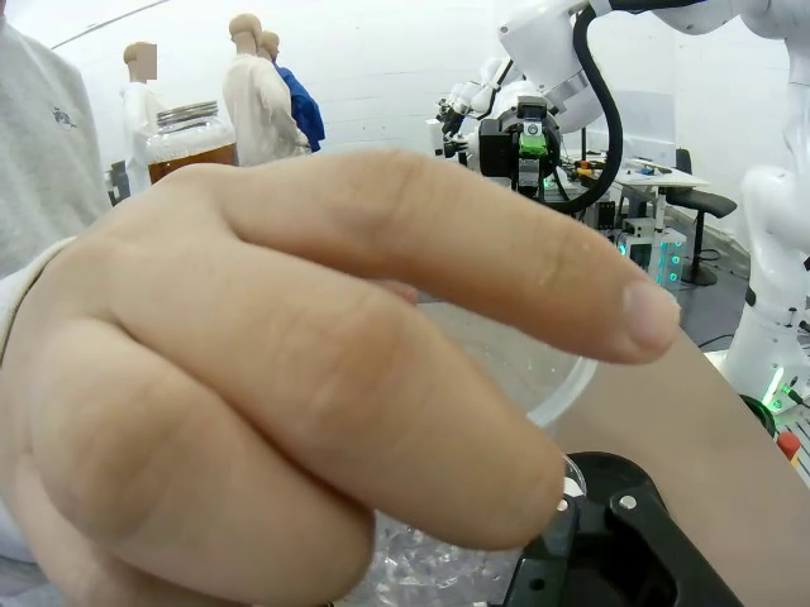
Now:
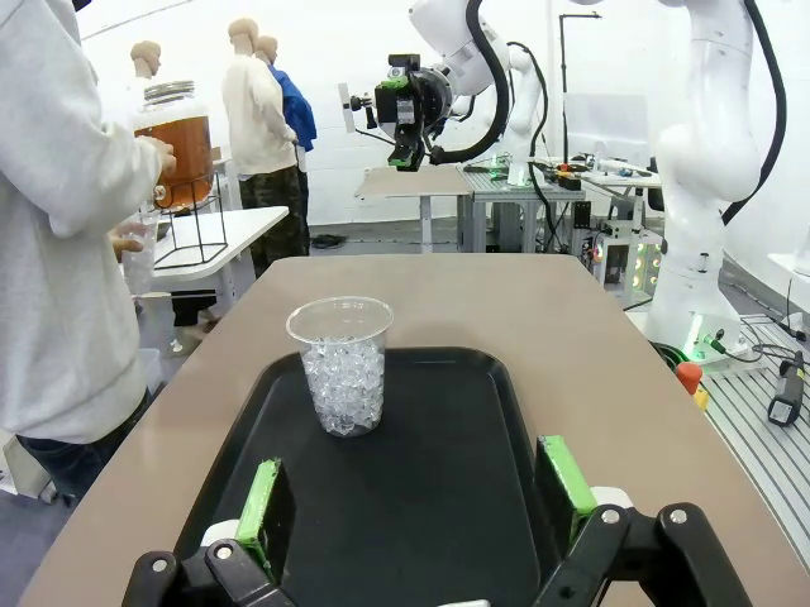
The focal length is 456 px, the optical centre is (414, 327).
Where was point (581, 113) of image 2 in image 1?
hidden
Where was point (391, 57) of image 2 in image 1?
[522, 107]
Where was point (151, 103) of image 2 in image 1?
[167, 130]
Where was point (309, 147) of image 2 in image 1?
[316, 148]
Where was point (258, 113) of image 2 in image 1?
[267, 117]
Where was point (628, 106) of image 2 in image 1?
[653, 105]
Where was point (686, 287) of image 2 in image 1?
[771, 341]
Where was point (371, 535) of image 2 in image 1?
out of view
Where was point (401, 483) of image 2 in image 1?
out of view
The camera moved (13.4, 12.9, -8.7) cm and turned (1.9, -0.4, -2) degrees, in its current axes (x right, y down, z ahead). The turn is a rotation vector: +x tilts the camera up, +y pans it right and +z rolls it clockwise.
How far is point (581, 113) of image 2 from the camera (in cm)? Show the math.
Same point in image 1: hidden, so can't triangulate
Estimated depth ≈ 234.8 cm
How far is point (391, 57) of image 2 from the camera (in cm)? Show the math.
Same point in image 1: (522, 107)
Lens distortion: too large to triangulate
Estimated depth ≈ 47.0 cm
